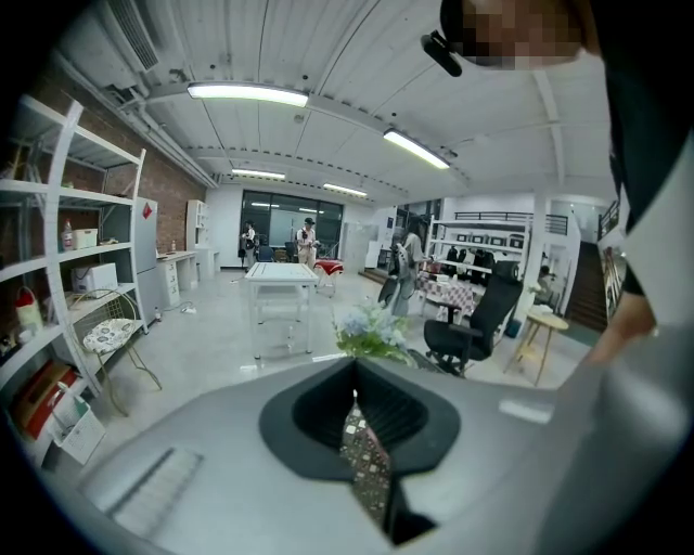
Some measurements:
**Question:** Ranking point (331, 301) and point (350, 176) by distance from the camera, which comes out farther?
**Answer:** Depth comparison of point (331, 301) and point (350, 176): the farther is point (350, 176).

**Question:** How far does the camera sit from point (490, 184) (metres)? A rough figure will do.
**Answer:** The camera sees point (490, 184) at a depth of 2.7 m.

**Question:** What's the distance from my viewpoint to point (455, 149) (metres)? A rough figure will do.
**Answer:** The distance from the camera to point (455, 149) is 2.0 m.

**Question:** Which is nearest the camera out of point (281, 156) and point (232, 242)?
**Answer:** Between point (281, 156) and point (232, 242), the one that comes first in depth is point (281, 156).

